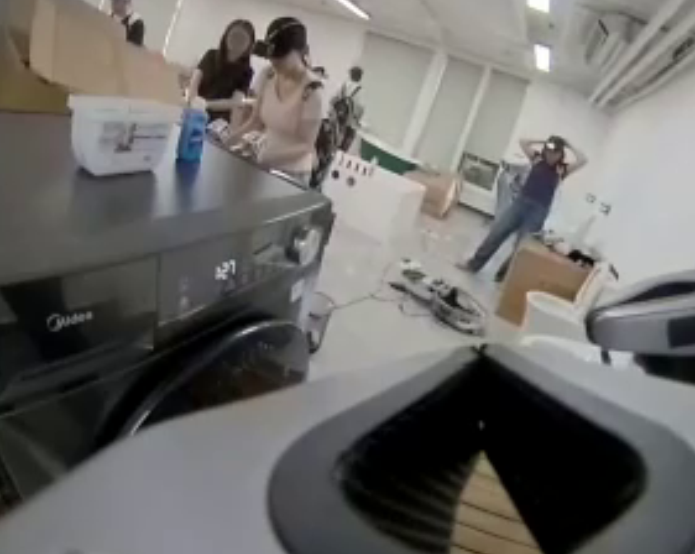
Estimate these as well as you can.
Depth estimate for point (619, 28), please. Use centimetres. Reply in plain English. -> The distance between the lens and point (619, 28) is 214 centimeters.
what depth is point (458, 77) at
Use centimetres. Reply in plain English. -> In this image, the depth of point (458, 77) is roughly 427 centimeters.
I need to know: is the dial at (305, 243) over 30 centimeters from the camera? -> yes
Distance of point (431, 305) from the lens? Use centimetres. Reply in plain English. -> From the lens, point (431, 305) is about 285 centimeters away.
